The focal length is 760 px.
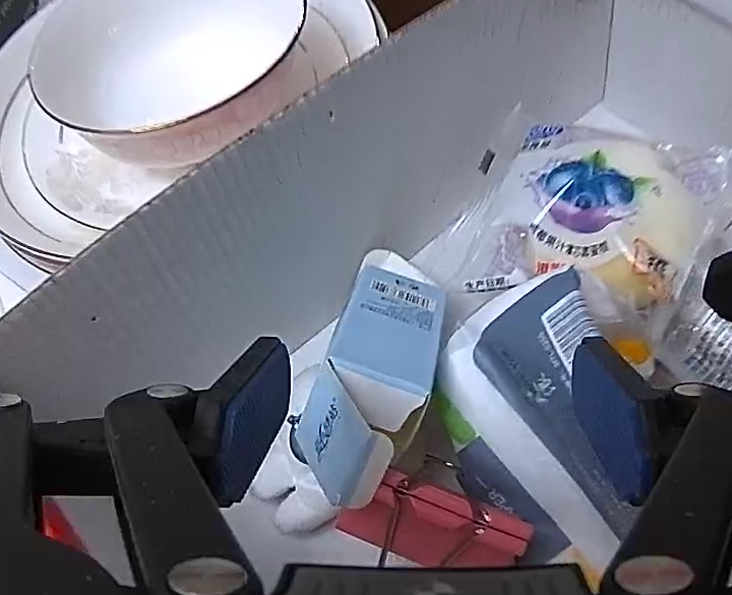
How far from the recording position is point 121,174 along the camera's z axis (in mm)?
309

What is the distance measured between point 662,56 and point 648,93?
0.026 metres

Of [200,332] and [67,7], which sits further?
[67,7]

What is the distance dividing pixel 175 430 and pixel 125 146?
0.626 ft

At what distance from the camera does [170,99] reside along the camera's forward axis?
30.4 cm

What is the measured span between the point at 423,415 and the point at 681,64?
7.13 inches

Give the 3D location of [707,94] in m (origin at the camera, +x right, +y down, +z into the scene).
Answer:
(0.138, -0.080, 0.279)

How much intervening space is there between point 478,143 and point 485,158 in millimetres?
11

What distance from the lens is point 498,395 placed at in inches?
9.03

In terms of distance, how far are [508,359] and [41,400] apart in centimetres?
14.0

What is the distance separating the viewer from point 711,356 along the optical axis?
0.795ft

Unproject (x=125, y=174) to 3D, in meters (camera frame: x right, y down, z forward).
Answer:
(-0.102, -0.049, 0.307)

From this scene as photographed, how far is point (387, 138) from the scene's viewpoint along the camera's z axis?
250mm

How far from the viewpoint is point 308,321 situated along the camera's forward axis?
11.30 inches

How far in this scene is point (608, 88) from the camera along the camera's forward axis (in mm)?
330

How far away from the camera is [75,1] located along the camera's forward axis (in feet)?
0.961

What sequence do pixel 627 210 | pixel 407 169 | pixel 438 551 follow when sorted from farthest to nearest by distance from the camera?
pixel 407 169, pixel 627 210, pixel 438 551

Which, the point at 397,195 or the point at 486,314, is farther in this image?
the point at 397,195

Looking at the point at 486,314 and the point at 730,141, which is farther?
the point at 730,141

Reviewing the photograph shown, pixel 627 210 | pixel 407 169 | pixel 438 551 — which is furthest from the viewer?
pixel 407 169

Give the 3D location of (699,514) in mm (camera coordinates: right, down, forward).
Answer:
(33, 23, 71)

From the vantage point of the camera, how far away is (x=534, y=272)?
235 mm

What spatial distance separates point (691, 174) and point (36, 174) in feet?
0.873
